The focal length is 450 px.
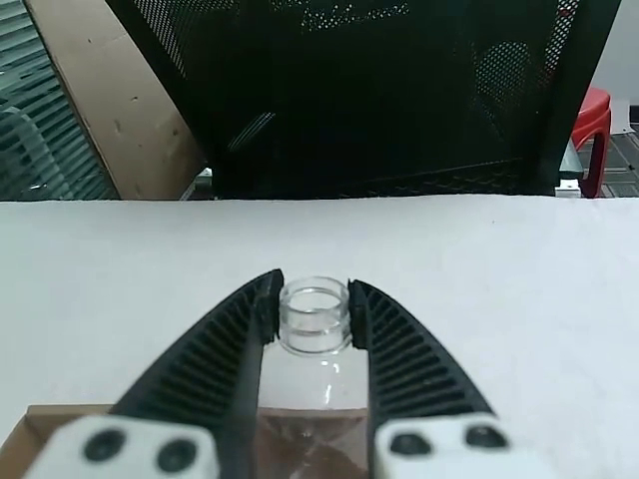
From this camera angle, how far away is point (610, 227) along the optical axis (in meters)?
0.320

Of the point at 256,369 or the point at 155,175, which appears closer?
the point at 256,369

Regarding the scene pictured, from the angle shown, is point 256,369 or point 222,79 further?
point 222,79

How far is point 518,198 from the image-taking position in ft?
1.186

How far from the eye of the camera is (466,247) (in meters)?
0.320

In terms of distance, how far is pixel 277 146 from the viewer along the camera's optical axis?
50.5 centimetres

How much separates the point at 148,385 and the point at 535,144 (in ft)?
1.517

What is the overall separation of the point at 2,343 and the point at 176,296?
114 millimetres

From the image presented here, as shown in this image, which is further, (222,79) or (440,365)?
(222,79)

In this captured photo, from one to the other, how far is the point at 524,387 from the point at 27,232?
42.3 centimetres

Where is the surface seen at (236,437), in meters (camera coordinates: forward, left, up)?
(0.088, 0.018, -0.038)

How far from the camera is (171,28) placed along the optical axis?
1.335 feet

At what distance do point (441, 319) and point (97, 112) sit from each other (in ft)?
3.259

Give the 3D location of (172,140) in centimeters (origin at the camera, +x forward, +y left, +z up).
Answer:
(128.5, 44.8, 28.4)

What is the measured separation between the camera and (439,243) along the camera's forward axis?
12.87 inches

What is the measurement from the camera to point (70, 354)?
0.281m

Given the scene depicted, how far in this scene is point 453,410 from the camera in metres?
0.088
